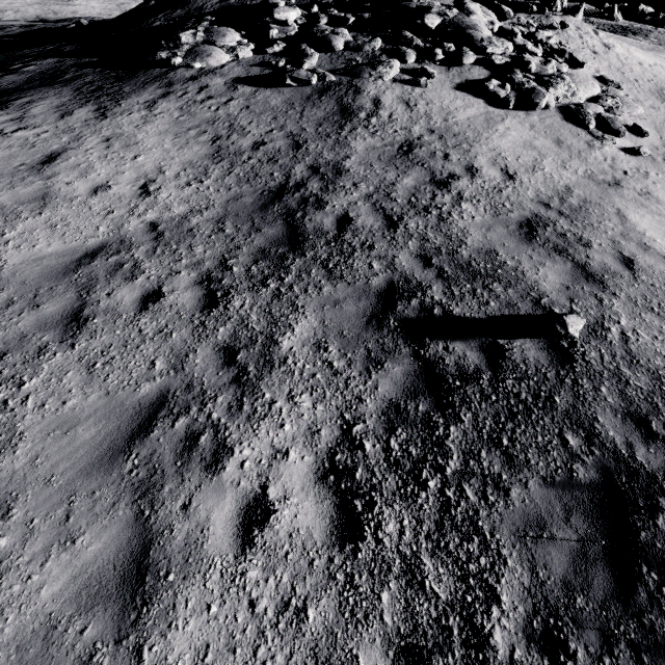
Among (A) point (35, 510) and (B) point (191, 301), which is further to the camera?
(B) point (191, 301)

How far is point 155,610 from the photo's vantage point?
303 cm

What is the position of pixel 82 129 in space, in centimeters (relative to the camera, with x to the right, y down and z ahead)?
(-696, -566, 926)

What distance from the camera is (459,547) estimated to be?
11.9ft

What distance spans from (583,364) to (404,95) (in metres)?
10.4

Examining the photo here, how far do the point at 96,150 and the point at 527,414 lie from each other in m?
11.4

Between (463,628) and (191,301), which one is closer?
(463,628)

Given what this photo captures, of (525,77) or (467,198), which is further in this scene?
(525,77)

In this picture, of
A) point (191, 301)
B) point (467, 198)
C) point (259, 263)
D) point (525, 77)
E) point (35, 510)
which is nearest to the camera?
point (35, 510)

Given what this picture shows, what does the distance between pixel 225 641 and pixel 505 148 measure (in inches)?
480

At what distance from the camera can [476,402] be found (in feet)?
15.5

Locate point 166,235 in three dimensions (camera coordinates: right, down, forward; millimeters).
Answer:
(-3497, -2050, 7016)

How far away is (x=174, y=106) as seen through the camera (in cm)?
1035

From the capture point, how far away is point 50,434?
4.20 meters

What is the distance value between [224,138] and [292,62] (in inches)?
215

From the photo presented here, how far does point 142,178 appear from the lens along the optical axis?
819 cm

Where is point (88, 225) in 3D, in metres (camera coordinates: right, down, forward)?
(-5.19, -2.27, 7.08)

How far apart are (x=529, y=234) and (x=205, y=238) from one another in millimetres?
6992

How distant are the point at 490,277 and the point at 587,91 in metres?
11.6

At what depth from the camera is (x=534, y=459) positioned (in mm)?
4242

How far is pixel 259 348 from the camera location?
5.16m

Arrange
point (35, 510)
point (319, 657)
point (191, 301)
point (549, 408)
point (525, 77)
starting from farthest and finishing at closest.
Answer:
point (525, 77)
point (191, 301)
point (549, 408)
point (35, 510)
point (319, 657)

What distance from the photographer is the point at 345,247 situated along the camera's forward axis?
6777 millimetres
